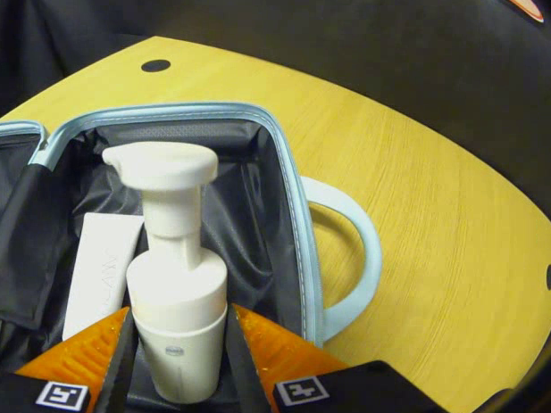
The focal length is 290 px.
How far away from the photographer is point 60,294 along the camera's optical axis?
174 mm

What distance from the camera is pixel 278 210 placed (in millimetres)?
245

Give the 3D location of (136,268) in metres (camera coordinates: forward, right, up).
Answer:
(0.104, -0.055, -0.030)

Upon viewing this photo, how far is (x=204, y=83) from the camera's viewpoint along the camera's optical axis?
1.312 feet

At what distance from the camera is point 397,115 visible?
43.5 cm

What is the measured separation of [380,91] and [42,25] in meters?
0.95

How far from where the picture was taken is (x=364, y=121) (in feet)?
1.34

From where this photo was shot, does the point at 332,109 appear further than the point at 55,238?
Yes

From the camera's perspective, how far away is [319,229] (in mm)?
294

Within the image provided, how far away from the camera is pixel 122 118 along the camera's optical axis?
24.7 centimetres

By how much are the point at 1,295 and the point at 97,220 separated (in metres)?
0.12

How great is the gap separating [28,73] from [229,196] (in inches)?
35.67

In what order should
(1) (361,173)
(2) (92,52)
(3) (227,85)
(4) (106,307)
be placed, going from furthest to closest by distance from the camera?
(2) (92,52), (3) (227,85), (1) (361,173), (4) (106,307)

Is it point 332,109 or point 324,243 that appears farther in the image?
point 332,109

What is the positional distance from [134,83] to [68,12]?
48.8 centimetres

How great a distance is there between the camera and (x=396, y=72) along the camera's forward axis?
1.233ft

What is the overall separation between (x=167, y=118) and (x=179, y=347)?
242 millimetres

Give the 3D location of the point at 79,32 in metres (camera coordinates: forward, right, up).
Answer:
(0.511, -0.495, 0.568)

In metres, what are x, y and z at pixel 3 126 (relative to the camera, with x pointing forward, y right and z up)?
(0.207, -0.313, 0.111)

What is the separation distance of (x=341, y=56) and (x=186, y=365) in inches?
18.93

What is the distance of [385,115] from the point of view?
16.84 inches

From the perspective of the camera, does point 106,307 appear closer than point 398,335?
Yes

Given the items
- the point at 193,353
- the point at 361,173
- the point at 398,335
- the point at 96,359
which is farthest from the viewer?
the point at 361,173
